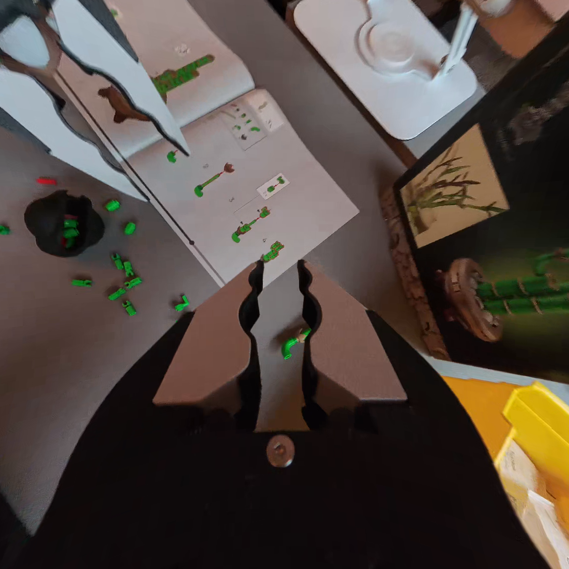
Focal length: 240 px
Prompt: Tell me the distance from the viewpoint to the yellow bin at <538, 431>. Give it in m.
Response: 0.192

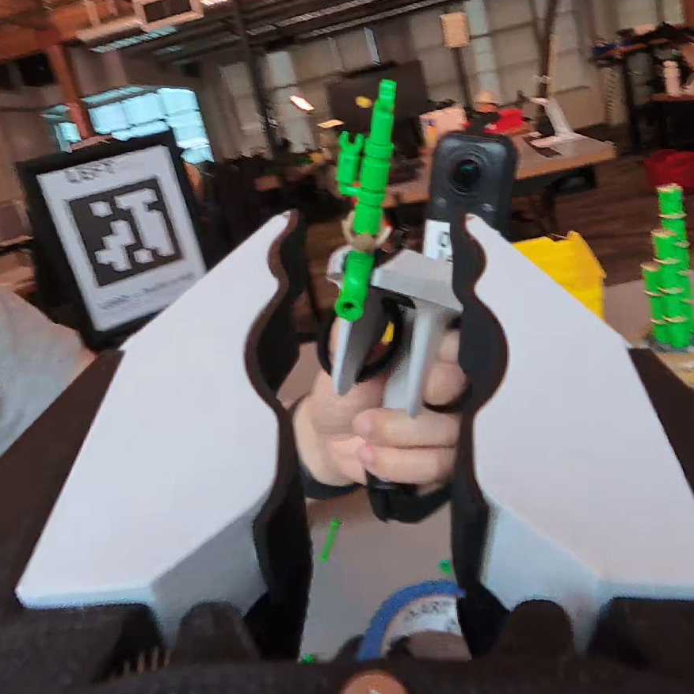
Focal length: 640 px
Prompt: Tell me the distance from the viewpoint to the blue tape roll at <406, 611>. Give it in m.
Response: 0.335

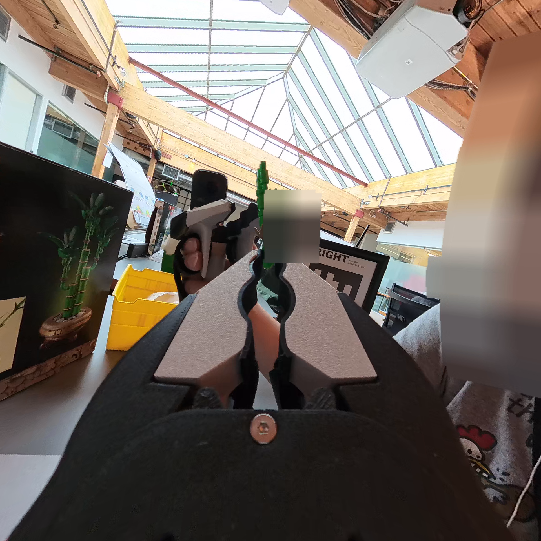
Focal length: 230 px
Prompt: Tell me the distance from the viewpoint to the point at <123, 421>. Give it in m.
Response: 0.055

